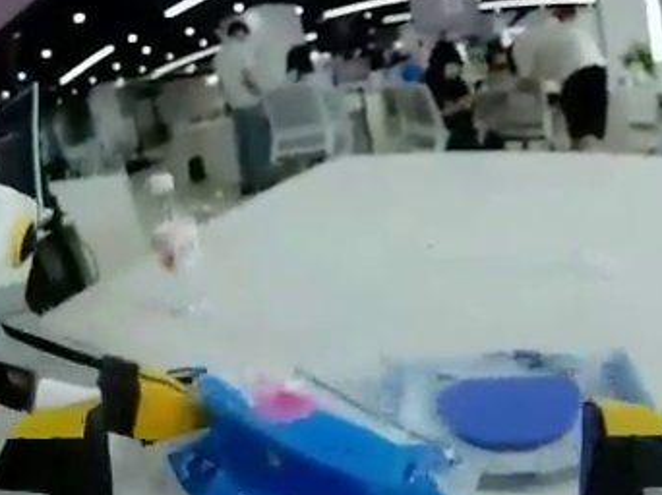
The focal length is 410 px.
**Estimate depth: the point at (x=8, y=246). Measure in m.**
0.143m

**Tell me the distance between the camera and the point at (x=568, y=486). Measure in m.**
0.199m

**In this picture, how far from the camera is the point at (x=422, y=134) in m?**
2.672m

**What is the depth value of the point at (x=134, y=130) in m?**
4.786m

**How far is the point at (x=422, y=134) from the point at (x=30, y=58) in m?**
5.031m

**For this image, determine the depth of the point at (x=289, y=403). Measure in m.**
0.200m

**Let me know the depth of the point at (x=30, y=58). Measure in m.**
3.889m

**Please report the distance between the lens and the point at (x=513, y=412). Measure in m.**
0.258m

